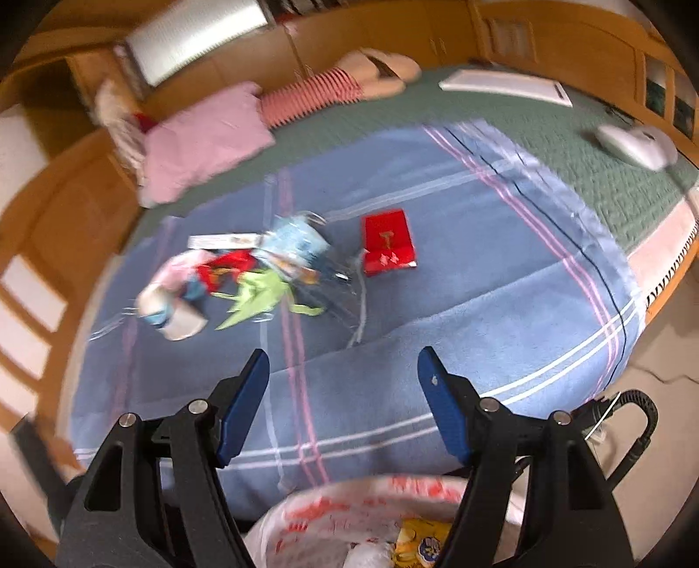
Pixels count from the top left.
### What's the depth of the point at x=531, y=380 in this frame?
0.19 m

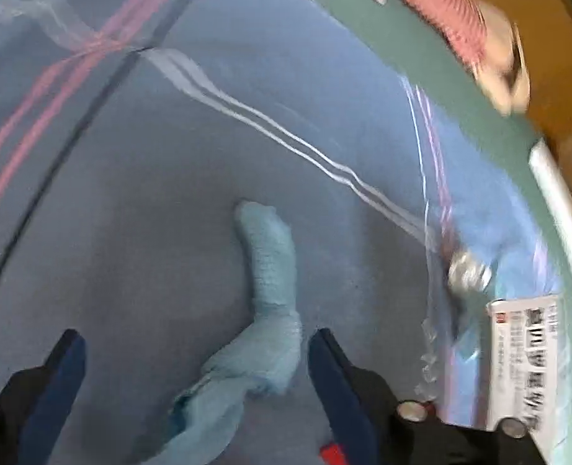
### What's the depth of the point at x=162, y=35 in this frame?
0.25 m

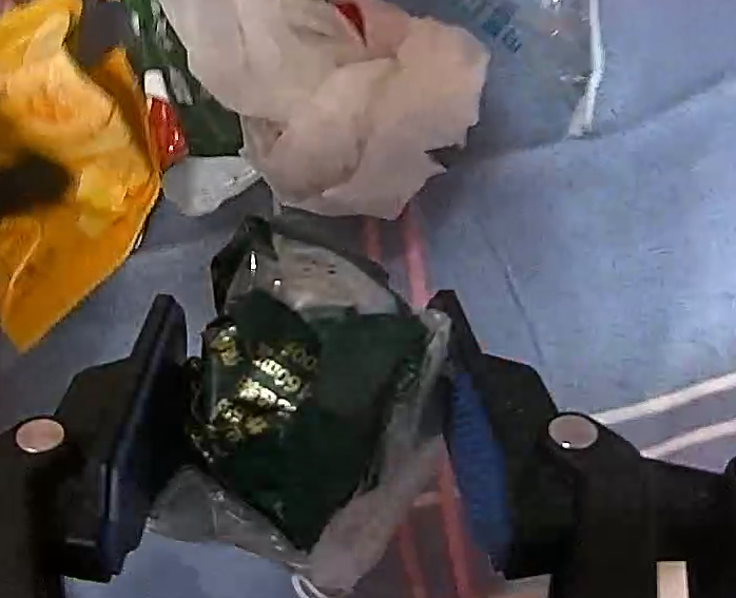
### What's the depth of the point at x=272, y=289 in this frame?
0.12 m

